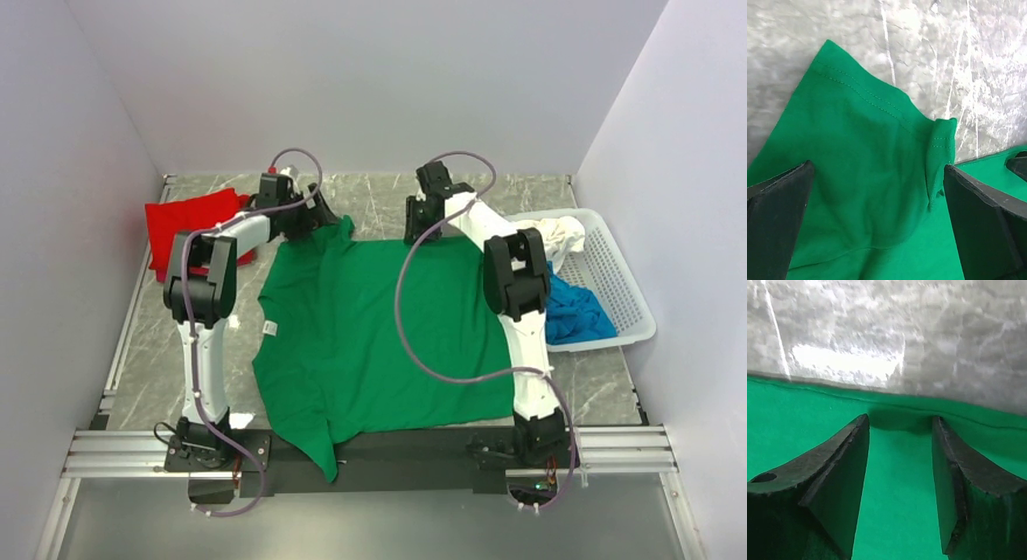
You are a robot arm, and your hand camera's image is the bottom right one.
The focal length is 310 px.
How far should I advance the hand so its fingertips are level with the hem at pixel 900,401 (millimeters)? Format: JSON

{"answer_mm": 8}

